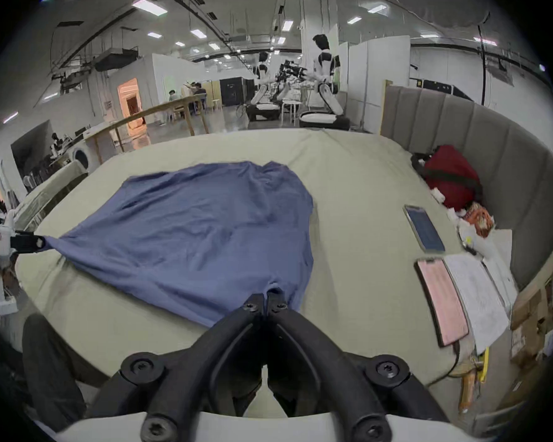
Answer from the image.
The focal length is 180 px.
Give an estimate of the distance between the spot at <196, 263> and the spot at <341, 296>.
A: 215 mm
B: 153 mm
C: 108 mm
A

Give an estimate of the distance between the spot at <313, 341> and the spot at <365, 259>.
A: 243 mm
B: 417 mm
A

Give an estimate of the distance between the spot at <195, 93> and the spot at <240, 244>.
A: 4034 mm
B: 6931 mm
B

What distance separates the spot at <195, 93> from the camera?
A: 2341 mm
B: 4718 mm
B

Find the difference in distance from the camera, the spot at <196, 263> versus the spot at <313, 341>.
A: 180 mm
B: 302 mm
A

The spot at <365, 259> and the spot at <370, 127>: which of them is farther from the lens?
A: the spot at <365, 259>
B: the spot at <370, 127>
B

Next: the spot at <240, 244> or the spot at <341, 296>, which is closer to the camera?
A: the spot at <341, 296>
B: the spot at <240, 244>
A

